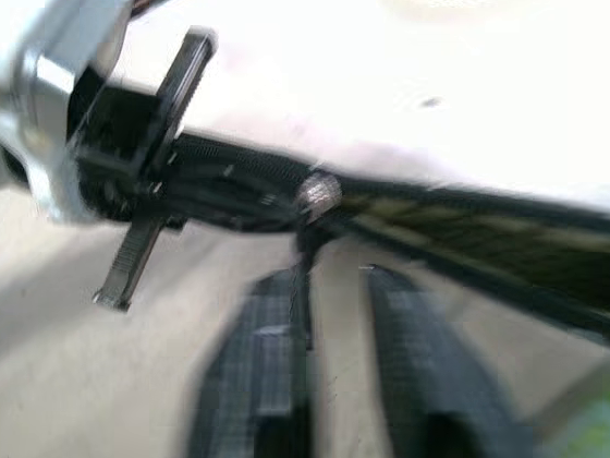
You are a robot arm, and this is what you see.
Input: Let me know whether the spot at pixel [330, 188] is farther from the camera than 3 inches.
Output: Yes
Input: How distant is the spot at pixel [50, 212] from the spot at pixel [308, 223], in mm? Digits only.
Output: 110
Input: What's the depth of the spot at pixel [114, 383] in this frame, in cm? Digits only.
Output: 19.9
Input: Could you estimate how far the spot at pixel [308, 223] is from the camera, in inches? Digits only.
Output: 4.5
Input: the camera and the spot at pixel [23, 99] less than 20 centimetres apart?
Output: Yes
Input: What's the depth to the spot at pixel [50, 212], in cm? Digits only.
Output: 16.1
